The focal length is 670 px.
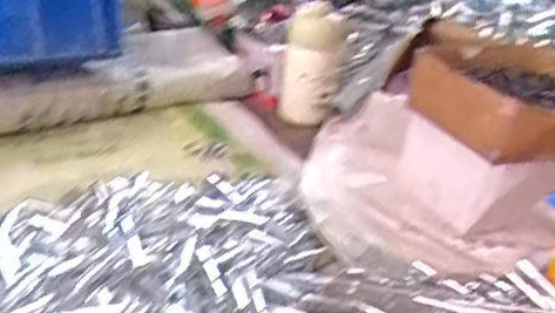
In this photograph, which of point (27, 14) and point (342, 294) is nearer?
point (342, 294)

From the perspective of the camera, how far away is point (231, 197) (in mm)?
640

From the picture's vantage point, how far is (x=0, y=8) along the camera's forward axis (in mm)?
673

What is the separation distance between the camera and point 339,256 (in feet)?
1.998

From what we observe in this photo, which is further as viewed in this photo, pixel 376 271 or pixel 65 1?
pixel 65 1

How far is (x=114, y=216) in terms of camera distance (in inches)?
21.84

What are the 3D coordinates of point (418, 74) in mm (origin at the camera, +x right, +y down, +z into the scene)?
(145, -85, 699)

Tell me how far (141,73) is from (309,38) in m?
0.202

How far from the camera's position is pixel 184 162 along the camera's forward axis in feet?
2.434

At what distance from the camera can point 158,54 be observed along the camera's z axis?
869 millimetres

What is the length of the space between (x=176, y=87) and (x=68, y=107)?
126mm

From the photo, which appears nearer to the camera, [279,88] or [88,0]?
[88,0]

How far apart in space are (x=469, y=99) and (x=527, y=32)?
0.367 meters

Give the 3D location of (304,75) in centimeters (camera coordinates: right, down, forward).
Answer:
(3.3, -9.9, 82.2)

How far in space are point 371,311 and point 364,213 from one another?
0.462ft

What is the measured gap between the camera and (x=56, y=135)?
0.754 meters

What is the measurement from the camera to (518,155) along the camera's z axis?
664 mm

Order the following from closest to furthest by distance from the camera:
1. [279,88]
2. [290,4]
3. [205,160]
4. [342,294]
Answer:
[342,294]
[205,160]
[279,88]
[290,4]

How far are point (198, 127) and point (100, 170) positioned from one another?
0.142 m

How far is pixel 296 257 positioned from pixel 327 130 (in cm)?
28.3

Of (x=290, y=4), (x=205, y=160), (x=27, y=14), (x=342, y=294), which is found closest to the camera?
(x=342, y=294)

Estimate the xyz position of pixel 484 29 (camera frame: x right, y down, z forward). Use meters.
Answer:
(0.313, -0.192, 1.032)

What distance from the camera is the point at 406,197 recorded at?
0.712m
